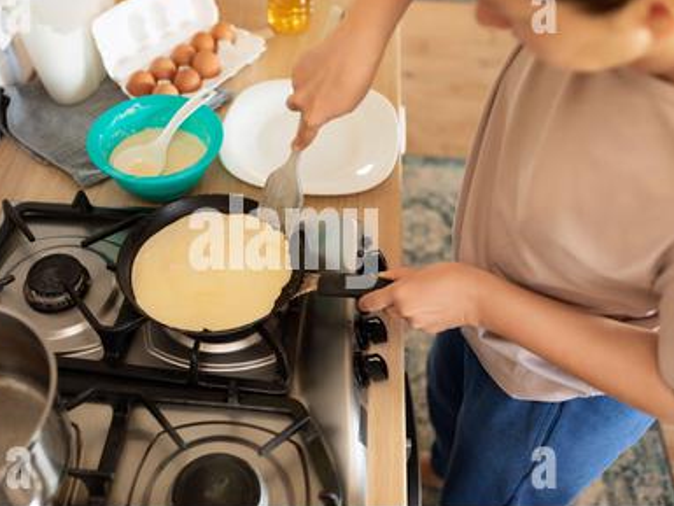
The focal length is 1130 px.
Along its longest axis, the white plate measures 0.26 m.
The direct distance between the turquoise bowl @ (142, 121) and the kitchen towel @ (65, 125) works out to 0.13 m.
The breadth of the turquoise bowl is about 0.19 m.
